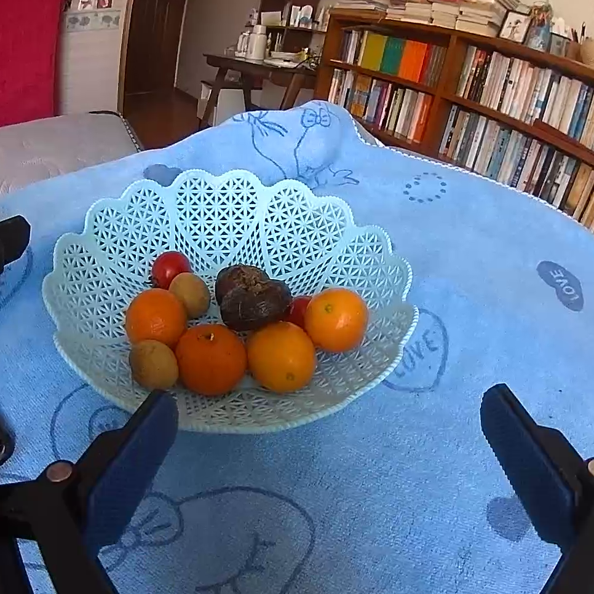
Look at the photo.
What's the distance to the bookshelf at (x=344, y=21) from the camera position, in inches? 63.9
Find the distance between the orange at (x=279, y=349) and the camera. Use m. 0.193
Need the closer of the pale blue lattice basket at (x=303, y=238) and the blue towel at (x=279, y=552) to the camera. blue towel
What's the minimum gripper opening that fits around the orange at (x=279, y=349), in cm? 3.6
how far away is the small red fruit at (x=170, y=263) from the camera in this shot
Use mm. 237
